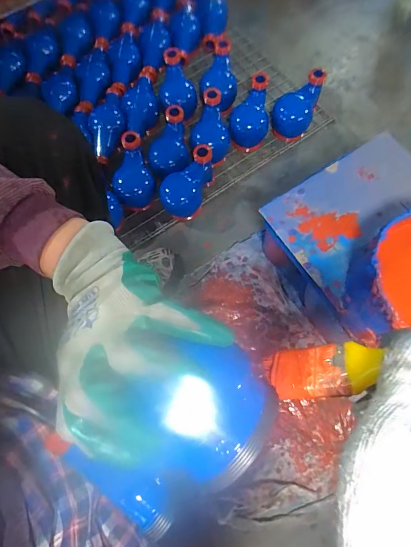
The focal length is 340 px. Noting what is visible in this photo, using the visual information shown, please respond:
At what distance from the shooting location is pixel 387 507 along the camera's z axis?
155 mm

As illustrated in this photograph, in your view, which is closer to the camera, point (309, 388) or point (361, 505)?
point (361, 505)

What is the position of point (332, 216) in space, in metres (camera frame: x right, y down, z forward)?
(0.188, -0.085, 0.499)

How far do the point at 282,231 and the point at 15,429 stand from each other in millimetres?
399

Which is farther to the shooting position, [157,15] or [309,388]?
[157,15]

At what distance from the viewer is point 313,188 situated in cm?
51.5

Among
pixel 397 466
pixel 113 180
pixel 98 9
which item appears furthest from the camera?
pixel 98 9

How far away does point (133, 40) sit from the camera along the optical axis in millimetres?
882

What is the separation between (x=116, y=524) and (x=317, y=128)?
34.91 inches

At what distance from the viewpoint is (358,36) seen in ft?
3.085

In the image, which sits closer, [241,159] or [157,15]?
[241,159]

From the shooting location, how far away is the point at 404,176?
503 mm

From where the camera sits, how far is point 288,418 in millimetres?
613

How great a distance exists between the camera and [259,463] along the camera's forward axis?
59.8 centimetres

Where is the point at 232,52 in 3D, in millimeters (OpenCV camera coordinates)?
(77, -625, 946)

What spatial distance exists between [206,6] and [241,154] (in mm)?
431

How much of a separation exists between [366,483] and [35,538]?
0.265m

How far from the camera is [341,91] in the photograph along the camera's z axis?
87.2 centimetres

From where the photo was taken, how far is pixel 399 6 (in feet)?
2.984

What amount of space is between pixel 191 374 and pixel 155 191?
63.5cm

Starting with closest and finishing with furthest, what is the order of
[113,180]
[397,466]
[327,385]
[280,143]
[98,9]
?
1. [397,466]
2. [327,385]
3. [113,180]
4. [280,143]
5. [98,9]

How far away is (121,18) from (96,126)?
420mm

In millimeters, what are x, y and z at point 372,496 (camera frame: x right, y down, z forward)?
(78, 104, 156)
